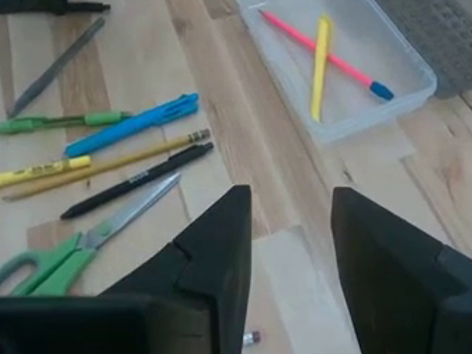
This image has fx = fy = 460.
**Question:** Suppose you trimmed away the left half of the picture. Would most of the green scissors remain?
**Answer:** no

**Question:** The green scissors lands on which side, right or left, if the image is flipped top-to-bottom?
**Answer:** left

